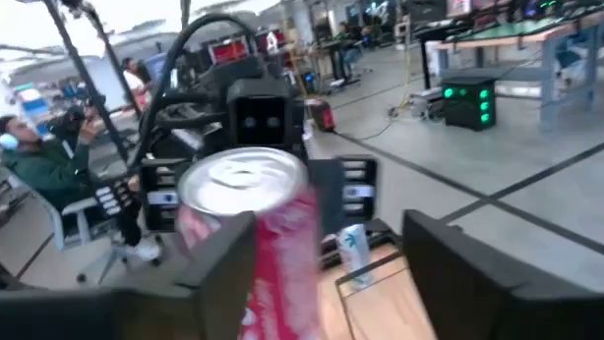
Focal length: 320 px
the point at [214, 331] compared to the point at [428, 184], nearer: the point at [214, 331]
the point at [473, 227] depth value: 6.3 ft
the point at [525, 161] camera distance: 7.7 ft
